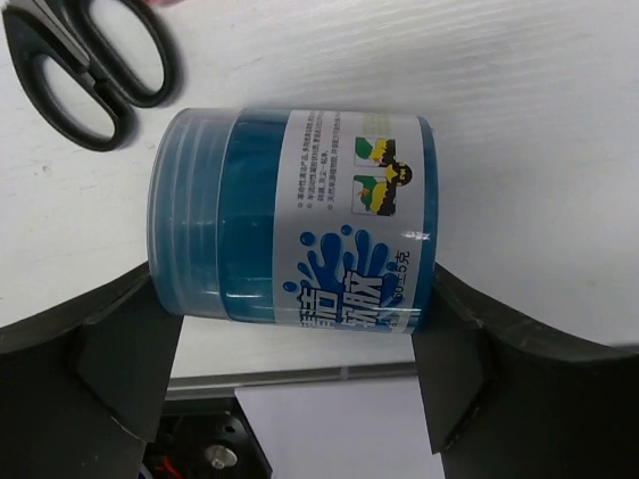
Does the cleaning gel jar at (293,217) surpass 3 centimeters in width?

yes

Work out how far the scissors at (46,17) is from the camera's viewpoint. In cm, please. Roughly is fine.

It's about 16 centimeters away.

